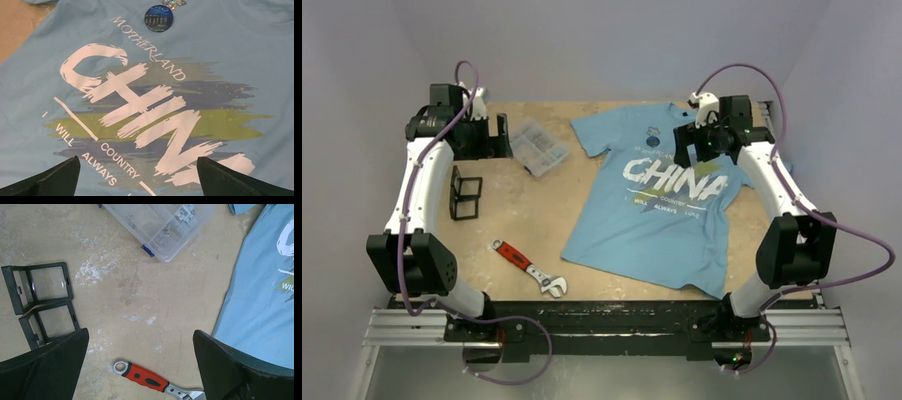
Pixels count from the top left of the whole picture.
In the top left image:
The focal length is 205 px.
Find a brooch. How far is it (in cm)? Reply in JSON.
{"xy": [159, 17], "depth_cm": 31.4}
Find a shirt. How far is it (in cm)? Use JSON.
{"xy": [4, 130], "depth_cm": 32.4}
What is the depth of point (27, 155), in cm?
32.0
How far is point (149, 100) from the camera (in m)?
0.313
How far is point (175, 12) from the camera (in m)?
0.315
